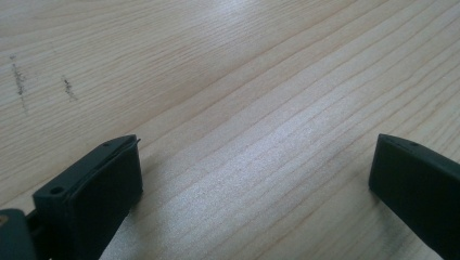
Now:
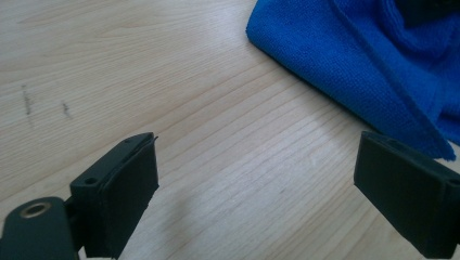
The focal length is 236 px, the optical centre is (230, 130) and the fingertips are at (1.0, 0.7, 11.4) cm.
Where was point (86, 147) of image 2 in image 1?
[97, 137]
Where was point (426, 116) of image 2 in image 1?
out of view
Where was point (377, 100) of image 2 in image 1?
out of view
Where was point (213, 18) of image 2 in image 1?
out of view
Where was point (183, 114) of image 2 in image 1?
[222, 91]
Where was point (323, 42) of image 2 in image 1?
out of view
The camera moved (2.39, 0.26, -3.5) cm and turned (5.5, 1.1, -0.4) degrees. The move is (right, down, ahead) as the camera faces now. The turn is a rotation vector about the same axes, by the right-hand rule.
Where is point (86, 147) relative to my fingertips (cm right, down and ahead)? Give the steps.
Match in image 1: (97, 137)
Lens distortion: small
With the camera's turn undone = (97, 137) rotated by (-5.5, -1.1, 0.4) degrees = (90, 159)
Shift in y = 159 − 147 = 12 px
Pixels from centre = 159 − 130 = 29 px
Depth = (focal length × move down − pixels from centre × move ahead) / shift = (236 × 0.26 − 29 × (-3.5)) / 12 = (61.36 − (-101.5)) / 12 = 162.86 / 12 = 13.6 cm
Right of the camera = (x − centre x) × depth / focal length = (86 − 230) × 13.6 / 236 = -8.3 cm
Down from the camera = (y − centre y) × depth / focal length = (147 − 130) × 13.6 / 236 = 1.0 cm
From the fingertips = (right, down, depth) − fingertips = (-8.3, 1.0, 13.6) − (1.0, 0.7, 11.4) = (-9.3, 0.3, 2.2) cm
Between the fingers? no
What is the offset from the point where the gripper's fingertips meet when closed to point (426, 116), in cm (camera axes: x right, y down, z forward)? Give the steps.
Match in image 1: out of view, so can't triangulate
Depth by eye ≈ 11.9 cm
Right of the camera = (x − centre x) × depth / focal length = (426 − 230) × 11.9 / 236 = 9.9 cm
Down from the camera = (y − centre y) × depth / focal length = (116 − 130) × 11.9 / 236 = -0.7 cm
From the fingertips = (right, down, depth) − fingertips = (9.9, -0.7, 11.9) − (1.0, 0.7, 11.4) = (8.9, -1.4, 0.5) cm
Between the fingers? no
